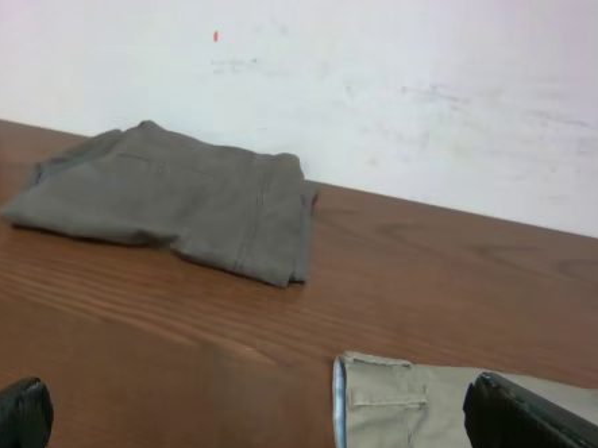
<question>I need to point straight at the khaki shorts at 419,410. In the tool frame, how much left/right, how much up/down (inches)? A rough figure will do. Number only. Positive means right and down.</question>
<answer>(4, 6)</answer>
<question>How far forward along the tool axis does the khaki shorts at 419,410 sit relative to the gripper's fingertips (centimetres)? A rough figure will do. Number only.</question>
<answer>13</answer>
